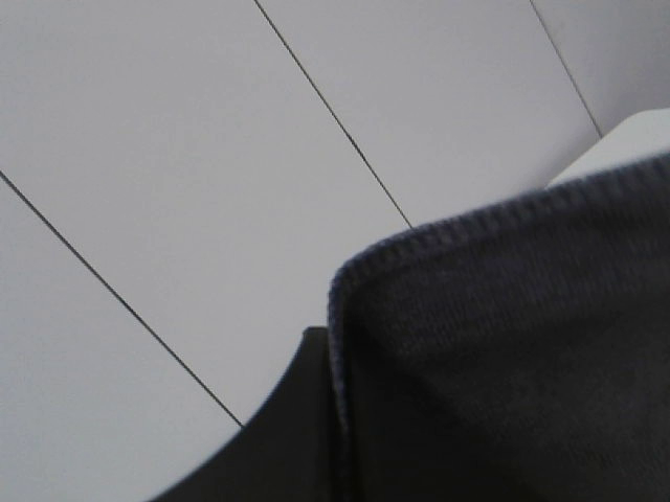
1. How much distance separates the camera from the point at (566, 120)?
Close to 0.894 m.
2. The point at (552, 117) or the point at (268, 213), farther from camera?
My answer is the point at (552, 117).
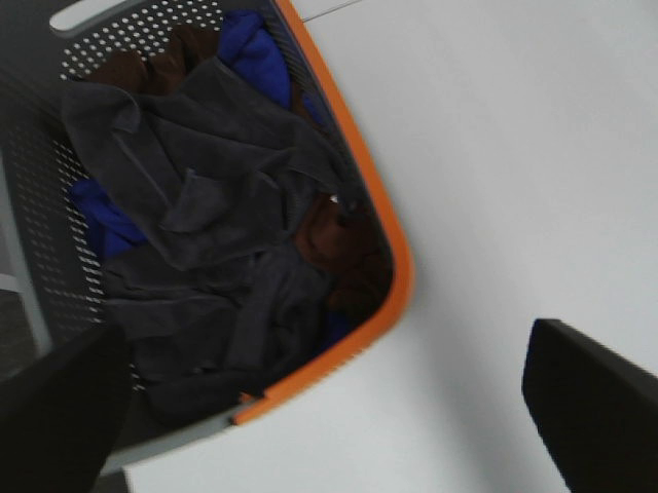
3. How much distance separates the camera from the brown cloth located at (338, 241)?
Close to 0.399 m.
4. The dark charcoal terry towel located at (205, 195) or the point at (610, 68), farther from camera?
My answer is the point at (610, 68).
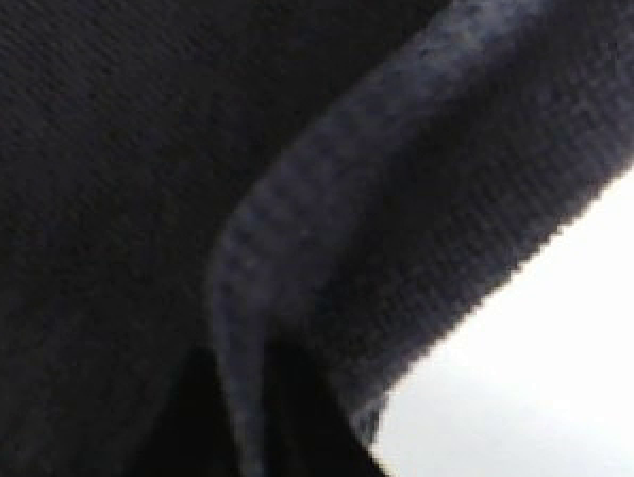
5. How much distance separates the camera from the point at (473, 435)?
Close to 0.222 m.
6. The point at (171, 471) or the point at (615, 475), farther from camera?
My answer is the point at (615, 475).
